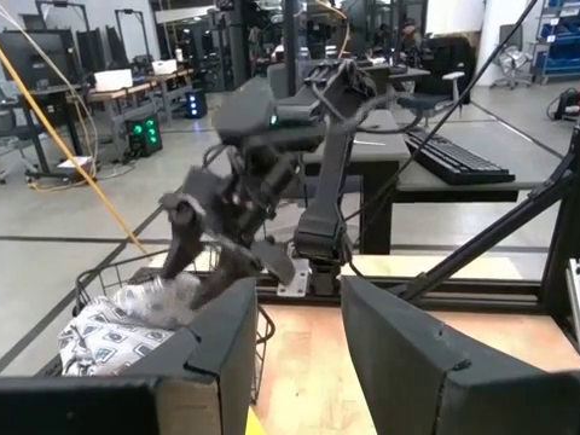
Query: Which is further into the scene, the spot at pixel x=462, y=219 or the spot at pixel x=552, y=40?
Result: Between the spot at pixel x=462, y=219 and the spot at pixel x=552, y=40, the more distant from the lens is the spot at pixel x=552, y=40.
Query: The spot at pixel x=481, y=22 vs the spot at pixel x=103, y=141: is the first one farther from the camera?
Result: yes
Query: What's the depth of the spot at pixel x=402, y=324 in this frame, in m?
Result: The picture puts the spot at pixel x=402, y=324 at a depth of 0.08 metres.
